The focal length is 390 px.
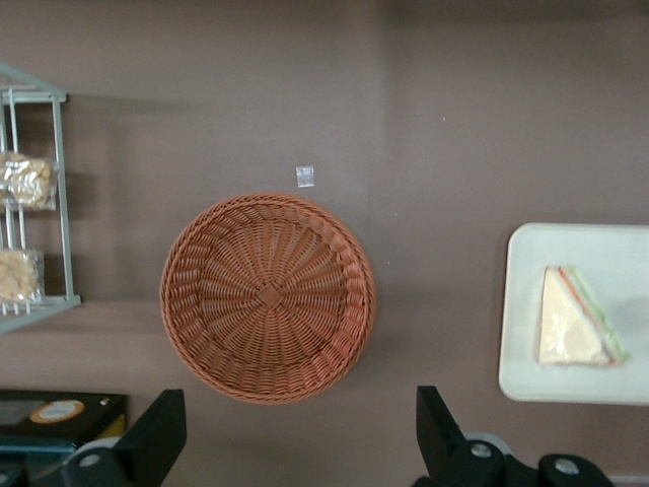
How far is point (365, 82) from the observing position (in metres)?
0.564

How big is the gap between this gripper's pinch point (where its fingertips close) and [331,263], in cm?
41.0

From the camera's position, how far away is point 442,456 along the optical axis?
0.115 meters

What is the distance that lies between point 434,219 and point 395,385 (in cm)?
25.7

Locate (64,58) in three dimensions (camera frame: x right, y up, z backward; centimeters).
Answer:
(-38.3, 27.8, -57.0)

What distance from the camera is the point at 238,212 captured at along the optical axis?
0.542 metres

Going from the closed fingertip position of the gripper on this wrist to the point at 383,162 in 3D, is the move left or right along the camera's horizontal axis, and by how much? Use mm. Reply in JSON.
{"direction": "right", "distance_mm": 94}

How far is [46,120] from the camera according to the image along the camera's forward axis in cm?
57.6

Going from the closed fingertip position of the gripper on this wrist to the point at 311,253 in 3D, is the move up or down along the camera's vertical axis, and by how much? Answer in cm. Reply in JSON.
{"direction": "up", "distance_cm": 4.7}

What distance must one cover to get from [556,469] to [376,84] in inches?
21.72

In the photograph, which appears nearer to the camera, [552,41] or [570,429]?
[552,41]

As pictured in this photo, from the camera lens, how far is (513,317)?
22.92 inches

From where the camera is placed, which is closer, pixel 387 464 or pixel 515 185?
pixel 515 185

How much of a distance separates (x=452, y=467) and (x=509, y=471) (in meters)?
0.013

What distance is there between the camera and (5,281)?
49.4 centimetres

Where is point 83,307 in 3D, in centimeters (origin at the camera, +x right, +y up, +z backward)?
(-37.6, -9.0, -60.2)

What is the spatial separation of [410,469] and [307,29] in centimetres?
67.7

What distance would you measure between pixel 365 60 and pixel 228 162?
0.247m

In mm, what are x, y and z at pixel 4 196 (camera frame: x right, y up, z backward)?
(-409, 67, -495)

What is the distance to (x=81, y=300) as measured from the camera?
600 mm

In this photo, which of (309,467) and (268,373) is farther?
(309,467)

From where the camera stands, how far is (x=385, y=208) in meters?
0.578

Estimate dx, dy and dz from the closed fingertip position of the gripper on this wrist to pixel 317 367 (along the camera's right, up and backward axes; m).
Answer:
(-0.002, -0.118, -0.403)

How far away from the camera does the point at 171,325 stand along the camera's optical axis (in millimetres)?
541

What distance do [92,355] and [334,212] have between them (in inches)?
17.12
